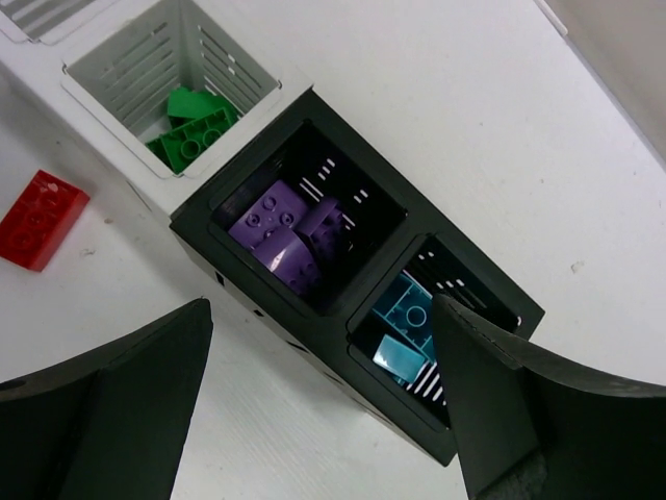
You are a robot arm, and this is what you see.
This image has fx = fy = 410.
1. What's the distance to the white bin located at (265,94) from the camera position in centimetres? Number only.
23.9
2. Of the two, point (514,323) and point (293,188), which one is farther back?
point (293,188)
3. Say which is nearer to the lens: point (269,238) or point (466,397).
point (466,397)
4. Of the two, point (569,257) and point (219,404), which is closest to the camera?
point (219,404)
5. Point (190,131) — depth in centimetres? Number only.
27.0
